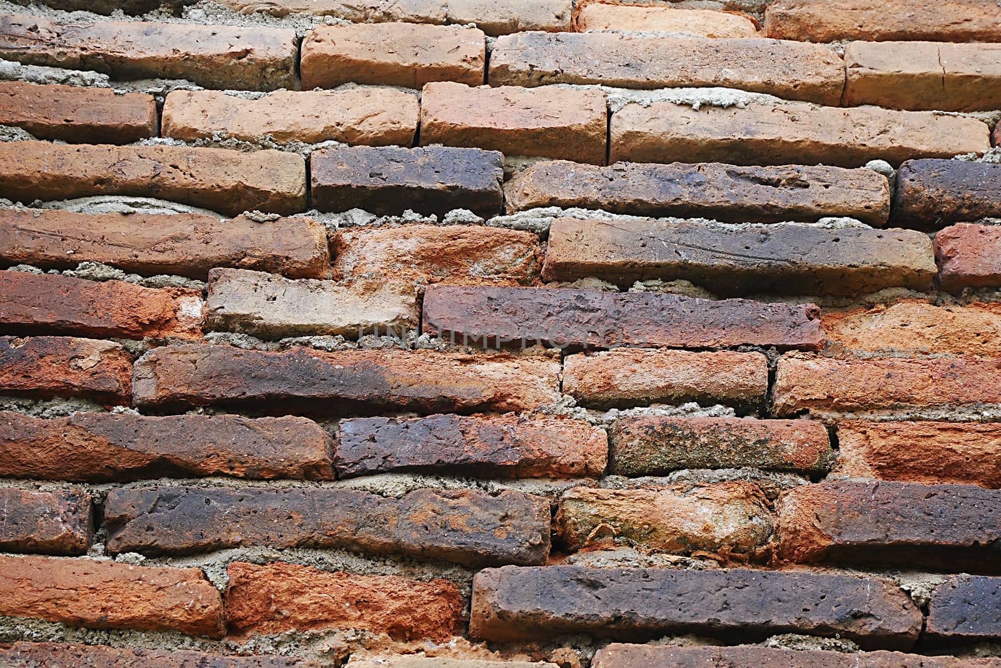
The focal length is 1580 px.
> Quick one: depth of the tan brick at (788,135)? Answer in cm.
Maybe 94.9 centimeters.
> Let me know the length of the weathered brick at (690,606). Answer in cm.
My estimate is 22.3 centimeters.
